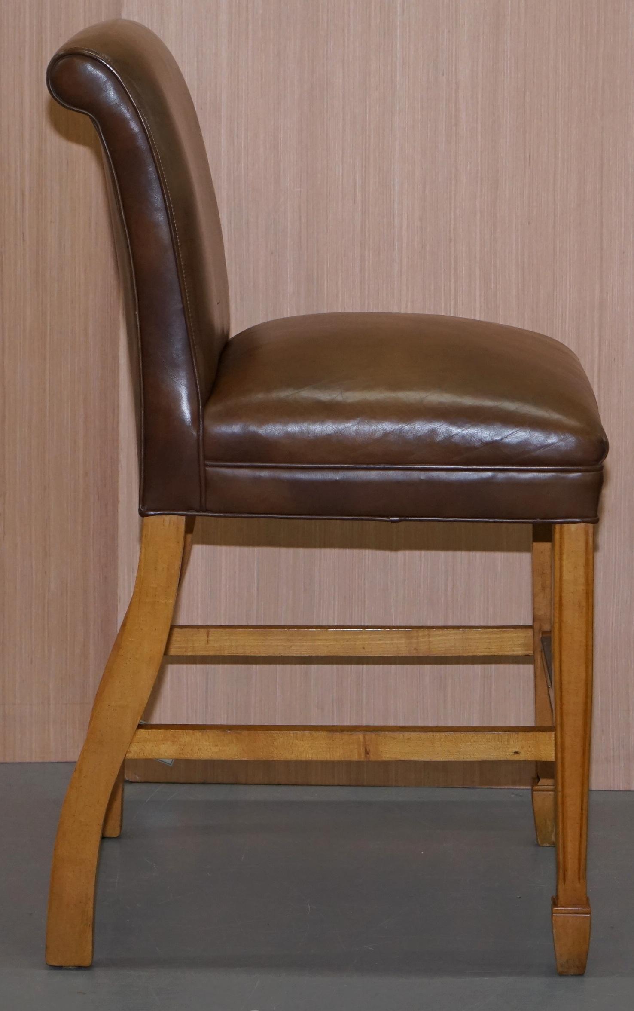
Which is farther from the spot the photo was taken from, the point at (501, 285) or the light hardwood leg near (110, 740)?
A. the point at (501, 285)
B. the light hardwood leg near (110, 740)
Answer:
A.
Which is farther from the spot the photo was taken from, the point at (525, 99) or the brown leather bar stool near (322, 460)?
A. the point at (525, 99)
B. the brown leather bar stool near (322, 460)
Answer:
A.
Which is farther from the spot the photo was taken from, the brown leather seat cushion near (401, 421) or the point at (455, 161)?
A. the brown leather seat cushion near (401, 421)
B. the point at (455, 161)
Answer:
B.
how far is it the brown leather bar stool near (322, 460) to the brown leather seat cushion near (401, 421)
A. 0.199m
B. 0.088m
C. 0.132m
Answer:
B.
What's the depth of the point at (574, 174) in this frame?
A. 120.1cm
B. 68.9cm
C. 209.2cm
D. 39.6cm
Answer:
C.
